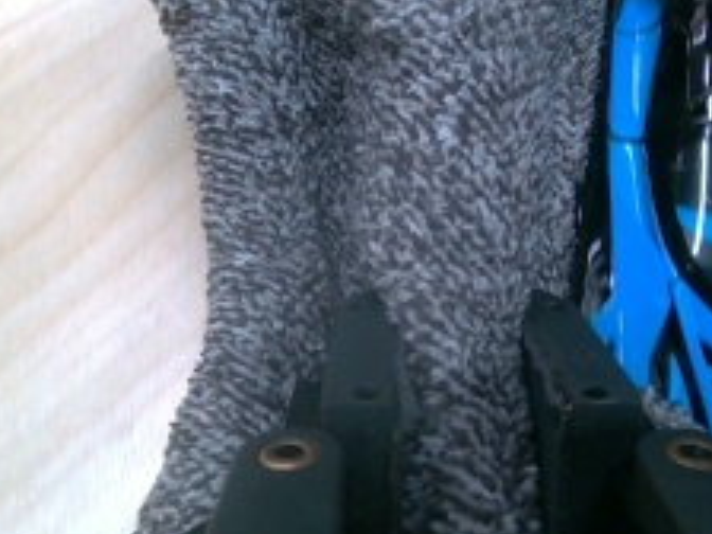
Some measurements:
What's the depth to the surface at (122, 294) (cm)?

About 13.1 centimeters.

What's the depth to the grey cloth at pixel (395, 125) (cm)?

About 8.3 centimeters.

What's the depth to the surface at (284, 367) (cm)?

About 9.1 centimeters.

What's the depth to the surface at (33, 163) (cm)?

About 13.9 centimeters.

What's the depth to the surface at (189, 338) (cm)?

About 12.9 centimeters.

